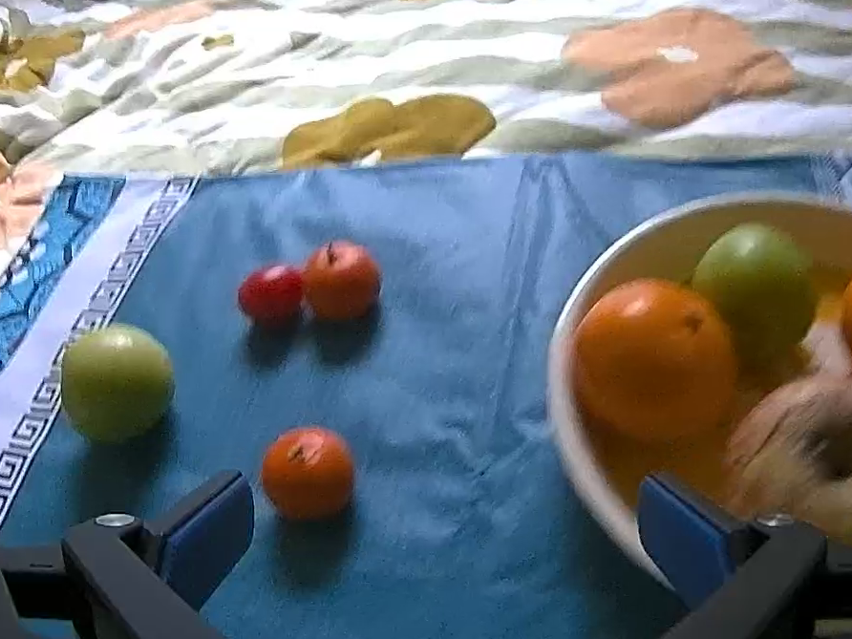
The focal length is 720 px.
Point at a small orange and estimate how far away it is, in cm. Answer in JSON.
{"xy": [656, 370], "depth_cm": 23.3}
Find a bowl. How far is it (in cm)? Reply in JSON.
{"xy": [841, 236], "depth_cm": 29.2}
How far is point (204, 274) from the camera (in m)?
0.40
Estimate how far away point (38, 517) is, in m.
0.29
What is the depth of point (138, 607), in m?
0.07
